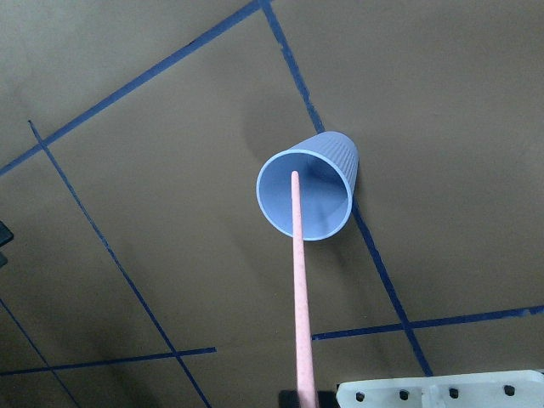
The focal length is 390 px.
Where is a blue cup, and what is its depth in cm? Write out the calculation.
Location: (325, 159)
Endpoints: (258, 177), (353, 190)
Size in pixels = sqrt((353 - 258)^2 + (190 - 177)^2) = 96 px
Actual size: about 8.1 cm
Depth = focal length * actual size / size in pixels = 390 * 8.1 / 96 = 32.9 cm
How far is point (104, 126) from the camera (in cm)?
51.4
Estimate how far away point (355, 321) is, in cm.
49.2
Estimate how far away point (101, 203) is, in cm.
57.8
